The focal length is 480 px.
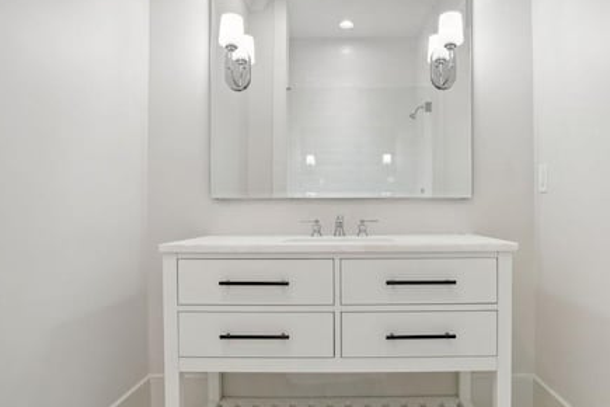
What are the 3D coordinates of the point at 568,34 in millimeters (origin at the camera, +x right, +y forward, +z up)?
(953, 1660, 611)

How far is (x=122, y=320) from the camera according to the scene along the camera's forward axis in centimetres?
187

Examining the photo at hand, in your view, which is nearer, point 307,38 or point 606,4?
point 606,4

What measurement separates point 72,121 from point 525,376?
6.52ft

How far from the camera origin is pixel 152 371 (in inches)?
82.3

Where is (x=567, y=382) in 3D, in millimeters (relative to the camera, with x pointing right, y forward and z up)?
(964, 1665, -657)

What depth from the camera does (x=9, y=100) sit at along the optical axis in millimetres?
1276

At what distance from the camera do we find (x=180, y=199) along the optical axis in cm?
209

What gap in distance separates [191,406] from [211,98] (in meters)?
1.32

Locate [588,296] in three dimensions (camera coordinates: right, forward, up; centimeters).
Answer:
(95, 151, -31)

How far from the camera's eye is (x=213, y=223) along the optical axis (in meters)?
2.08

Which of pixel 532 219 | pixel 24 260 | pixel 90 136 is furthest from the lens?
pixel 532 219

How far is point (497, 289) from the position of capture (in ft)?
4.72

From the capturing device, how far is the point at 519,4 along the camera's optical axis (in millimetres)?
1983

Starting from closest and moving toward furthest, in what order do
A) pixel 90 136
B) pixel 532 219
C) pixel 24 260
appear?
pixel 24 260, pixel 90 136, pixel 532 219

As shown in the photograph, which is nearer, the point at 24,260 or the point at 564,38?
the point at 24,260

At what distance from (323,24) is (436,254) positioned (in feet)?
3.80

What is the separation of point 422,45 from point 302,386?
1555 mm

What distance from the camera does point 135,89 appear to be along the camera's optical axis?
2002mm

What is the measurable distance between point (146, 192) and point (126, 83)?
46 cm

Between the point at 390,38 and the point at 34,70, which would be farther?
the point at 390,38

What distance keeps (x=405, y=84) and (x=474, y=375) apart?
1.28 metres

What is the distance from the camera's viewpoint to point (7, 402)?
125cm
